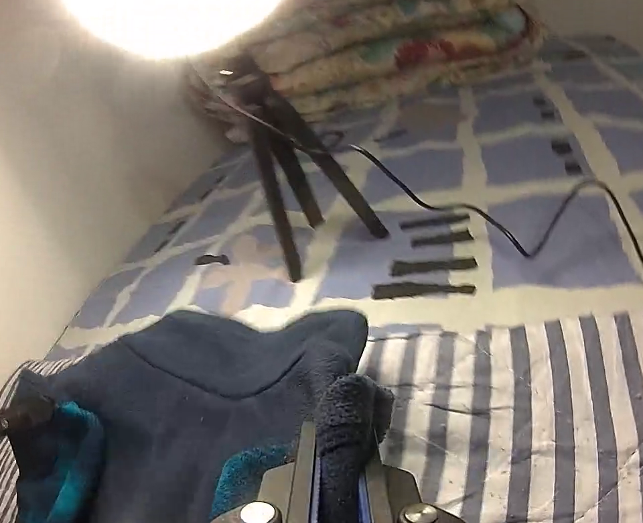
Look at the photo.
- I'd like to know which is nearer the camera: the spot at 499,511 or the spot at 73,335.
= spot at 499,511
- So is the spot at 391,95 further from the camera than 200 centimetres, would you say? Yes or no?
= no
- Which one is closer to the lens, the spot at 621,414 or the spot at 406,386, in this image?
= spot at 621,414
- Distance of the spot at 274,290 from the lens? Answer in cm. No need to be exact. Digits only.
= 37
